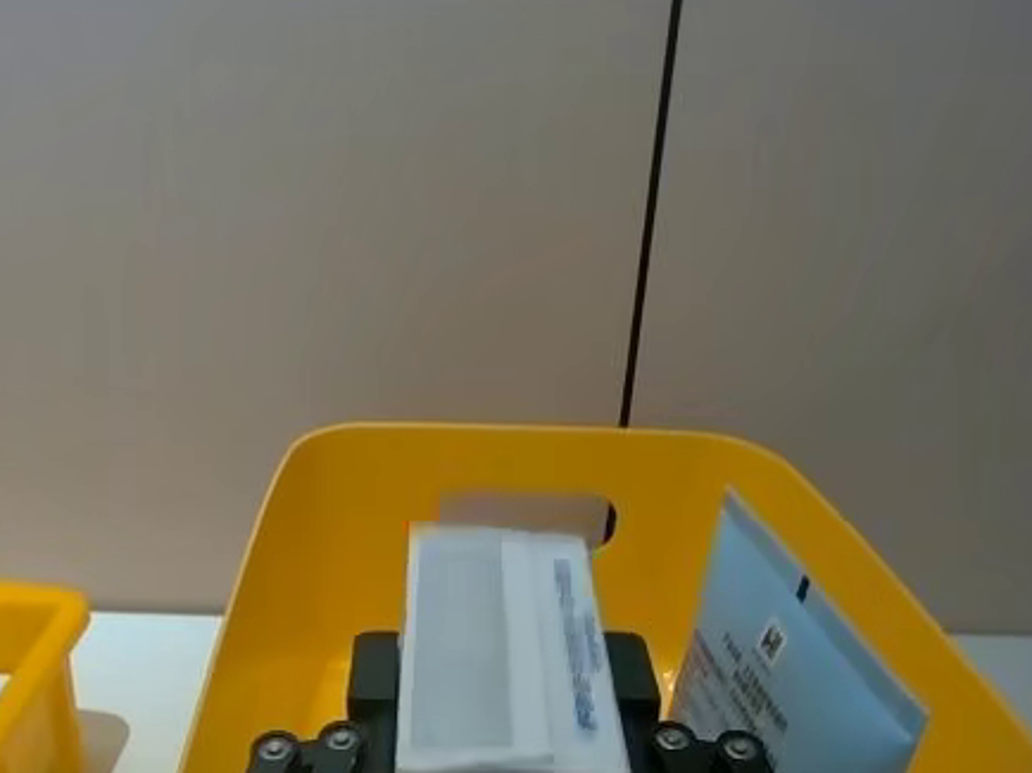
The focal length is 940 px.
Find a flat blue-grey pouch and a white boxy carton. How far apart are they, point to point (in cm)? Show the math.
Flat blue-grey pouch: at (795, 700), depth ≈ 17.6 cm
White boxy carton: at (500, 683), depth ≈ 15.2 cm
Difference in the image plane ≈ 5.8 cm
Depth difference = 17.6 − 15.2 = 2.4 cm
Straight-line distance = √(difference in the image plane² + depth difference²) = √(5.8² + 2.4²) = 6.3 cm
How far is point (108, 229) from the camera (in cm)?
38.3
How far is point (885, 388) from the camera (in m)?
0.418
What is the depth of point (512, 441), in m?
0.391
